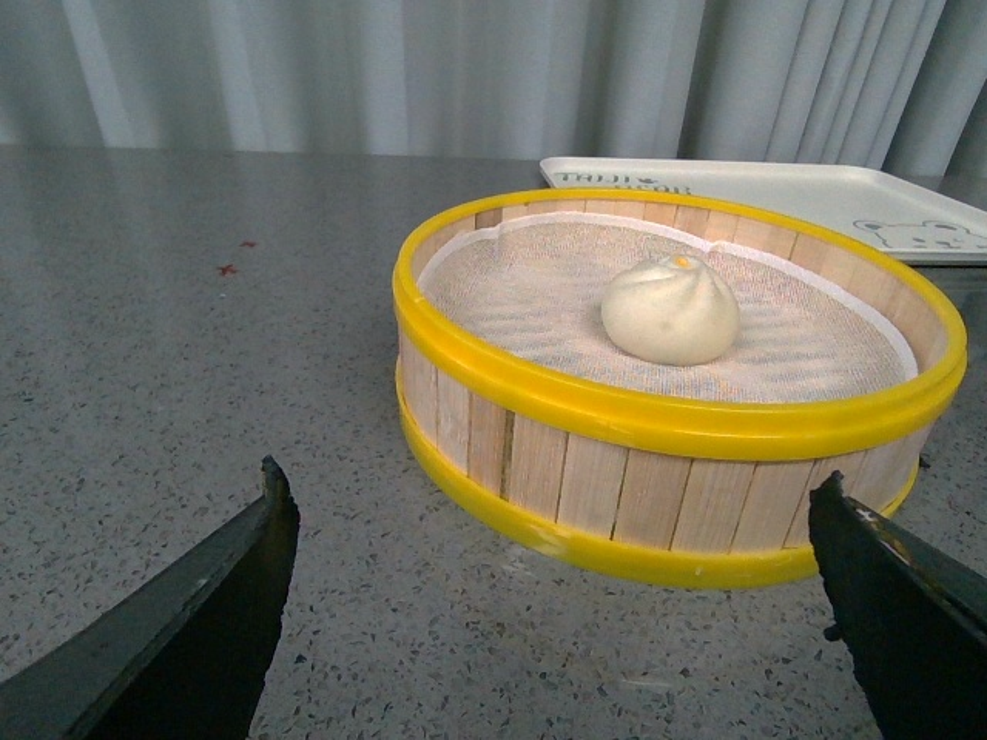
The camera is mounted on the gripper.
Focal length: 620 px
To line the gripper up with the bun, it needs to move 64 mm right.
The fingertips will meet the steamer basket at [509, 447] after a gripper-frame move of 3 mm left, 45 mm down and 78 mm forward.
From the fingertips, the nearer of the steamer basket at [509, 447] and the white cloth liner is the steamer basket.
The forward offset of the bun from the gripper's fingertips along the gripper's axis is 153 mm.
